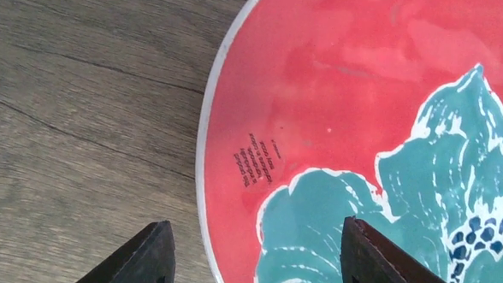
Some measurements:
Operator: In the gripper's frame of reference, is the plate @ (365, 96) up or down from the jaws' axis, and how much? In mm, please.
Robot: up 20 millimeters
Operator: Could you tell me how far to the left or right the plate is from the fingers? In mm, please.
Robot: right 46 millimeters
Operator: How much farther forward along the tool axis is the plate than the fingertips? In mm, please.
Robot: approx. 61 millimeters
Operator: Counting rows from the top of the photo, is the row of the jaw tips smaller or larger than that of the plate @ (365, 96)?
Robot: larger
